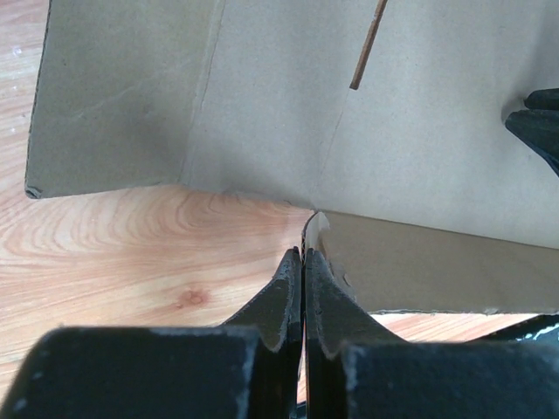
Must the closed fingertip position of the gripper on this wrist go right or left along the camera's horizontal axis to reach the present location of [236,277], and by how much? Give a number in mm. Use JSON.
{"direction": "left", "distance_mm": 33}

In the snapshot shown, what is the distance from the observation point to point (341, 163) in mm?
189

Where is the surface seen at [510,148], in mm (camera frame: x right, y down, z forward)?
(134, -35, 208)

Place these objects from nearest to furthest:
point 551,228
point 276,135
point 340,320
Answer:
point 340,320 → point 276,135 → point 551,228

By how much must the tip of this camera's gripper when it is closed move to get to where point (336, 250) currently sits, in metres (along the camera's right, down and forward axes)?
(0.018, 0.001, 0.029)

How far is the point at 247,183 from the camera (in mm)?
182

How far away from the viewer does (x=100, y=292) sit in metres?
0.19

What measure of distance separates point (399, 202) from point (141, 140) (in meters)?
0.14

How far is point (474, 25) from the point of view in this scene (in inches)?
6.84

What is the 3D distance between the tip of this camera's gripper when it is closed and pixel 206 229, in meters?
0.06

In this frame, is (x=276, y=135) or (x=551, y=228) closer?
(x=276, y=135)

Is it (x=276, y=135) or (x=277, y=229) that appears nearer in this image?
(x=276, y=135)

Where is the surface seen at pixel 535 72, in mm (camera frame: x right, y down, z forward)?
(137, -73, 191)

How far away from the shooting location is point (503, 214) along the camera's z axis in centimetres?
22.6

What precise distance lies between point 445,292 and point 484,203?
0.08 meters

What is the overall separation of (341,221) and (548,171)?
0.14m

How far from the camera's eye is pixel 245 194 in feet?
0.61

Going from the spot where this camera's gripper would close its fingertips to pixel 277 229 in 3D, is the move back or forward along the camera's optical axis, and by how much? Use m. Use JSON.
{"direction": "forward", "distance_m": 0.048}

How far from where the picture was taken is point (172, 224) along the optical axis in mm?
182

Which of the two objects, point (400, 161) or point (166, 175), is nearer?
point (166, 175)

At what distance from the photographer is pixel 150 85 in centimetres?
15.1

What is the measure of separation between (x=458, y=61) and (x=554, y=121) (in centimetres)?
5.3

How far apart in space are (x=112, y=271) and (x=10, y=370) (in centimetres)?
7.6

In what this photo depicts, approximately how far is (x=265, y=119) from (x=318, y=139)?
0.091 feet

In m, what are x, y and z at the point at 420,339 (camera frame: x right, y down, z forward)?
(0.103, 0.095, 0.266)

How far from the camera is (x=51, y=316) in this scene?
18.9 centimetres

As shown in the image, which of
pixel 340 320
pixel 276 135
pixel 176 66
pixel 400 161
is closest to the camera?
pixel 340 320
